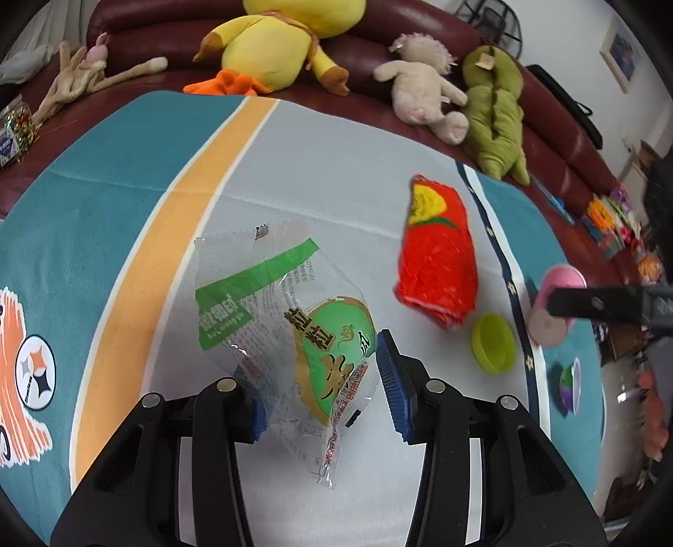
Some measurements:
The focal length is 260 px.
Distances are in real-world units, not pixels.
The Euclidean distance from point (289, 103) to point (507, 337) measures 42.0cm.
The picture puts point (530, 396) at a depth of 17.4cm.
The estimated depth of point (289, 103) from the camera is 33.6cm.
